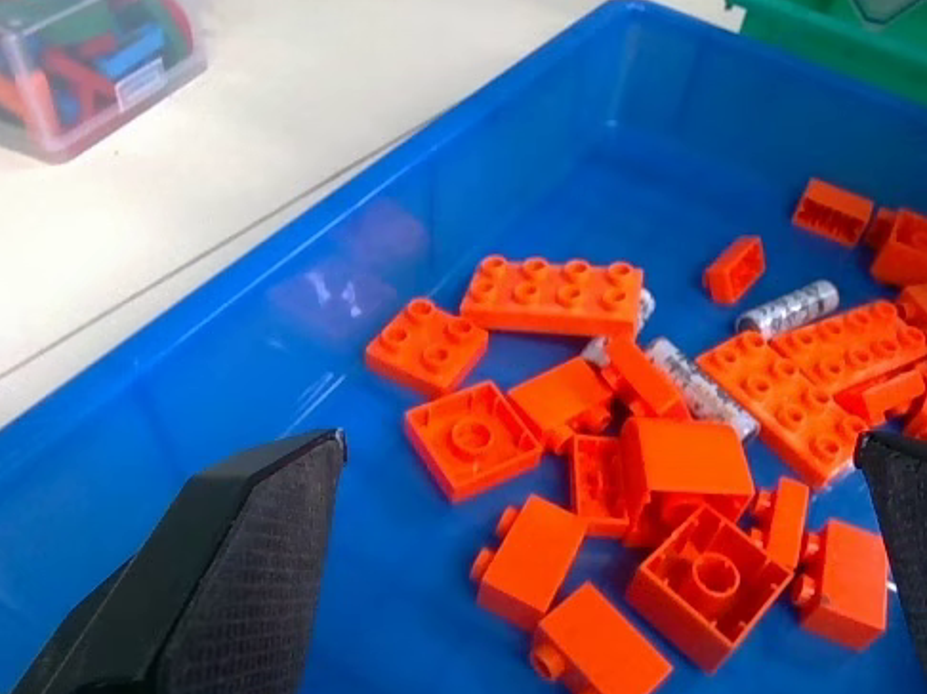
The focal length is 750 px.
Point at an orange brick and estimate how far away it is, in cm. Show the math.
Location: (586, 647)
Edges: (567, 687), (631, 623)
Size in pixels = sqrt((631 - 567)**2 + (687 - 623)**2) = 91 px
Actual size ~ 2.2 cm
Depth = focal length * actual size / size in pixels = 750 * 2.2 / 91 = 18.1 cm
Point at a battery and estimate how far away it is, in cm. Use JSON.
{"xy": [815, 300], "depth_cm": 29.0}
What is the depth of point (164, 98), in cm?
35.2
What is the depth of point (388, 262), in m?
0.246
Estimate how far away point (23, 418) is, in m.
0.154
